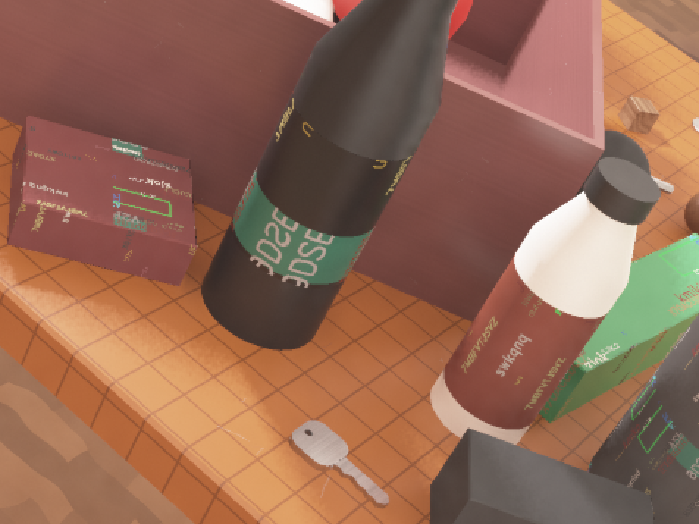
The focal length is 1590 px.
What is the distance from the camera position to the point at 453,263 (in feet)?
2.65

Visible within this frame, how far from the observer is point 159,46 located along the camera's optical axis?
0.76 metres

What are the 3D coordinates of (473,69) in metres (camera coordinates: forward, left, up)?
(1.046, -0.081, 0.125)

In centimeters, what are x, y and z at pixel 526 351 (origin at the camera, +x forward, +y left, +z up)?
(71.7, -7.9, -4.0)

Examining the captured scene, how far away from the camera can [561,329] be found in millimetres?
708

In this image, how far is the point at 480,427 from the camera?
0.74m

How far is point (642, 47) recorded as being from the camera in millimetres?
1196

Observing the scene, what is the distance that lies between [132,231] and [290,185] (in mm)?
81

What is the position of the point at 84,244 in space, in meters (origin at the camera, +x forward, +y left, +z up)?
(0.725, 0.121, 0.008)

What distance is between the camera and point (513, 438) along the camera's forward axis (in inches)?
29.63

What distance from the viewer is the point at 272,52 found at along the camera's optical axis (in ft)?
2.48

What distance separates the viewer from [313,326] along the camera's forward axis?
0.75 meters

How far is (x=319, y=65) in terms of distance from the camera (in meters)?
0.67
